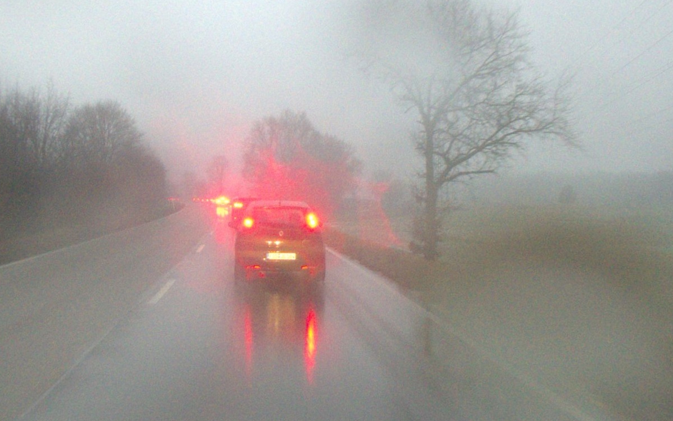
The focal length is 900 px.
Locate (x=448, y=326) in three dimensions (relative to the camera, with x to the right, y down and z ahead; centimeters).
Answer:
(137, 136, 1126)

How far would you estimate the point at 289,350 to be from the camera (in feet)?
50.4

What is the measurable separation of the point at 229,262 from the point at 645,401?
9.30 meters

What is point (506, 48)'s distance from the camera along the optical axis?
33.0m

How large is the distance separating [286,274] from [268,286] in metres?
0.39

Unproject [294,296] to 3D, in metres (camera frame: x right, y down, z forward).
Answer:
(-0.72, 1.40, 15.44)

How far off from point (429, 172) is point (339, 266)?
55.9ft

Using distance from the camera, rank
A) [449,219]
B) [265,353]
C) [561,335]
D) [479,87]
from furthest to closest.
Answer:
[449,219], [479,87], [265,353], [561,335]

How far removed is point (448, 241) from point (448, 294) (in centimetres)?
1880

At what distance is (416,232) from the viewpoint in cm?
3316

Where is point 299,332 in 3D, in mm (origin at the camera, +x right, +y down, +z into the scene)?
(-626, 1981, 15485)

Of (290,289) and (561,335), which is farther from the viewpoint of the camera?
(290,289)

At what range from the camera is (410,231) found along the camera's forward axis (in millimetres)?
32841

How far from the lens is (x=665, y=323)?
33.7m

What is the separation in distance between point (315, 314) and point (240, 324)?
1.29 metres

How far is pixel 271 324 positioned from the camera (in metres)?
15.4

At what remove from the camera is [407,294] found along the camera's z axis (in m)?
15.4

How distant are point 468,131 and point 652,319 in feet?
35.0

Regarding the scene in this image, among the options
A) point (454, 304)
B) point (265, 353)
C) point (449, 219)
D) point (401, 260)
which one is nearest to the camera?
point (454, 304)

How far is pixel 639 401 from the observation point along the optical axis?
282 inches

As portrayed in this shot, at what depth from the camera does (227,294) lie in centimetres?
1510

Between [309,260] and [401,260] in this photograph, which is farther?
[401,260]

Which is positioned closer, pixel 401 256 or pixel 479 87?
pixel 401 256
